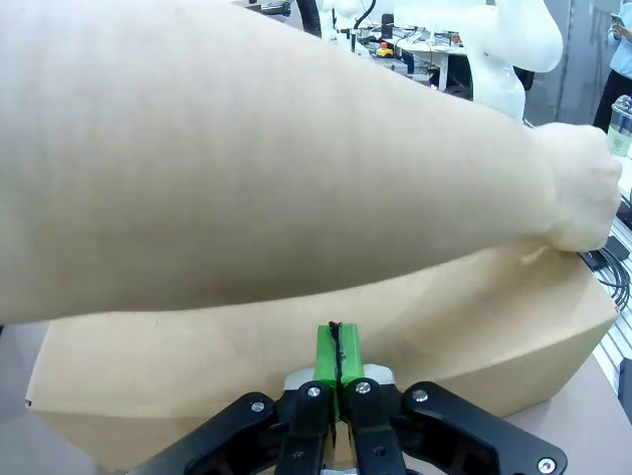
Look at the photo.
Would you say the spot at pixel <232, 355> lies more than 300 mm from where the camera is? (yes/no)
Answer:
No
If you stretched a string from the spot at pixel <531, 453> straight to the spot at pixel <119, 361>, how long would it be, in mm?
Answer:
182 mm
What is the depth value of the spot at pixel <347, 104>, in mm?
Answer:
93 mm
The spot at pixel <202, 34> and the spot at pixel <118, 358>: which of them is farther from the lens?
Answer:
The spot at pixel <118, 358>
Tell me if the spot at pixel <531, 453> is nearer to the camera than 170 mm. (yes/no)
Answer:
Yes
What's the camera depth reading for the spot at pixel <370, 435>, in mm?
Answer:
80 mm
